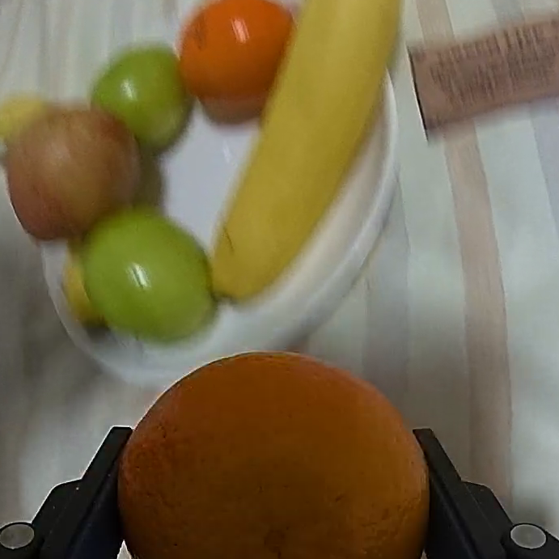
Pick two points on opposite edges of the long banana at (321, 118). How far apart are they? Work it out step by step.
True span ≈ 4.1 cm
Edges: (266, 104), (371, 132)
Span in the image = √((371 − 266)² + (132 − 104)²) = 109 px
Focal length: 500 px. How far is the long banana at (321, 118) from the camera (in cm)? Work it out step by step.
Depth = focal length × true span / span in the image = 500 × 4.1 / 109 = 18.8 cm
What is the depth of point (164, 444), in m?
0.085
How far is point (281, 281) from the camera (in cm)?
19.9
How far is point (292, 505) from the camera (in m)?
0.076
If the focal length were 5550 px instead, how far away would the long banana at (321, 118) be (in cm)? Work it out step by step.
Depth = focal length × true span / span in the image = 5550 × 4.1 / 109 = 208.8 cm
